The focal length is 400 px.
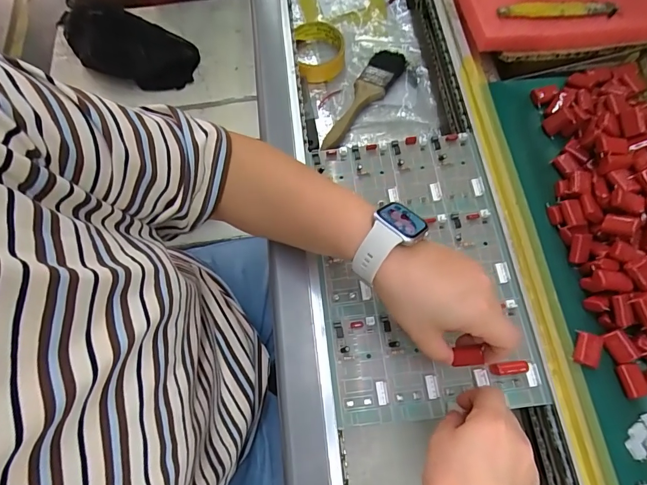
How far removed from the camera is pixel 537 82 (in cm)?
46.5

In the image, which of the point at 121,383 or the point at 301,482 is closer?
the point at 121,383

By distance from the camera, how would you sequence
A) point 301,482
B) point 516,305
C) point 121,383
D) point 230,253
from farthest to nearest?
point 230,253 > point 516,305 > point 301,482 > point 121,383

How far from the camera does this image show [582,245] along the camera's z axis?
369 millimetres

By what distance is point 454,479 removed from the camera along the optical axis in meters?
0.25

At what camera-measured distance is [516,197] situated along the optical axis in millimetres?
410

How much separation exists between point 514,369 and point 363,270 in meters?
0.17

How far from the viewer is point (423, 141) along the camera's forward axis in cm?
44.4

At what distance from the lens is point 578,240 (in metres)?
0.37

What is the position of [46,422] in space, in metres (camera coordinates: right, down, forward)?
(-0.145, 0.094, 0.203)

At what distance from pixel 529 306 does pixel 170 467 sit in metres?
0.33

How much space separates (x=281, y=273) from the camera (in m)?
0.39

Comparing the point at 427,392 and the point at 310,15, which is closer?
the point at 427,392

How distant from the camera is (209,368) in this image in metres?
0.36

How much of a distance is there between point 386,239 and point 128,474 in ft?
0.73

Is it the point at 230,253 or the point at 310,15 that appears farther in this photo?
the point at 310,15

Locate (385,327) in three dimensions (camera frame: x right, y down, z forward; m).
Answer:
(0.058, 0.080, 0.369)

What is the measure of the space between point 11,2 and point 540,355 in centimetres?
203.9

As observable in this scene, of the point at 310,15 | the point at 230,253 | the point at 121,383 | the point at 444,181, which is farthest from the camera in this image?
the point at 310,15

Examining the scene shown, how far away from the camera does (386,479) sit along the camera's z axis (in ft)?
1.34

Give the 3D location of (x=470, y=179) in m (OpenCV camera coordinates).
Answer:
(0.156, -0.066, 0.427)

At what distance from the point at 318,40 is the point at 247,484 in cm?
60.6

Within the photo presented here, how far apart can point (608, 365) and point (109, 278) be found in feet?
1.31
